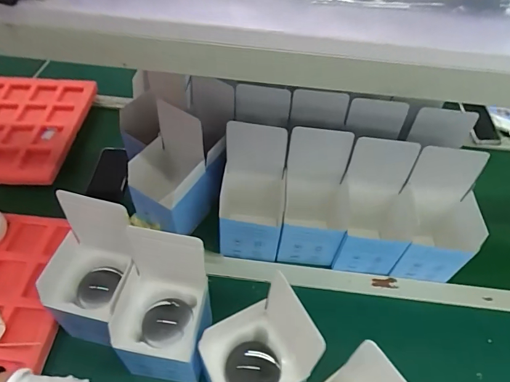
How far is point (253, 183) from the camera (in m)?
0.599
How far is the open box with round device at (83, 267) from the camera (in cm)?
52.8
